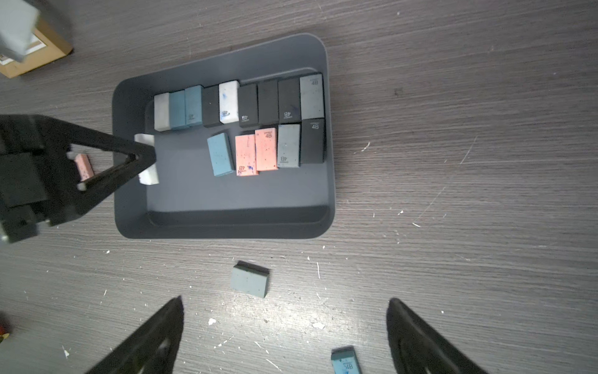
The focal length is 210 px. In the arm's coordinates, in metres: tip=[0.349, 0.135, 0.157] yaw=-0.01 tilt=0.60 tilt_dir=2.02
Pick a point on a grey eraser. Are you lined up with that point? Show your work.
Grey eraser: pixel (248, 279)
Where the gripper would land if lowered straight down: (328, 245)
Offset right in the picture ≈ -0.094 m
Offset up in the picture ≈ -0.041 m
Picture right, in the arm's axes = (cos(yaw), sin(yaw)) = (cos(-0.01), sin(-0.01)) = (1.000, -0.010)
Picture up, in the arm's axes = (-sin(yaw), cos(yaw)) = (0.010, 1.000)
Move = offset right × picture right + offset up × picture up = -0.094 × (1.000, -0.010) + (-0.041) × (0.010, 1.000) = (-0.094, -0.040) m
New position = tip + move = (0.349, 0.135) + (-0.094, -0.040) = (0.255, 0.095) m
Length of the move = √((-0.094)² + (-0.040)²) = 0.102 m
Lined up (within 0.02 m)? 0.102 ≥ 0.02, so no
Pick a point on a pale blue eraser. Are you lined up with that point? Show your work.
Pale blue eraser: pixel (177, 96)
Where the gripper would land if lowered straight down: (328, 245)
Offset right in the picture ≈ -0.191 m
Offset up in the picture ≈ 0.173 m
Picture right, in the arm's axes = (cos(yaw), sin(yaw)) = (cos(-0.01), sin(-0.01)) = (1.000, -0.010)
Picture up, in the arm's axes = (-sin(yaw), cos(yaw)) = (0.010, 1.000)
Move = offset right × picture right + offset up × picture up = -0.191 × (1.000, -0.010) + 0.173 × (0.010, 1.000) = (-0.189, 0.175) m
New position = tip + move = (0.349, 0.135) + (-0.189, 0.175) = (0.160, 0.310) m
Length of the move = √((-0.189)² + 0.175²) = 0.258 m
Lined up (within 0.02 m)? 0.258 ≥ 0.02, so no
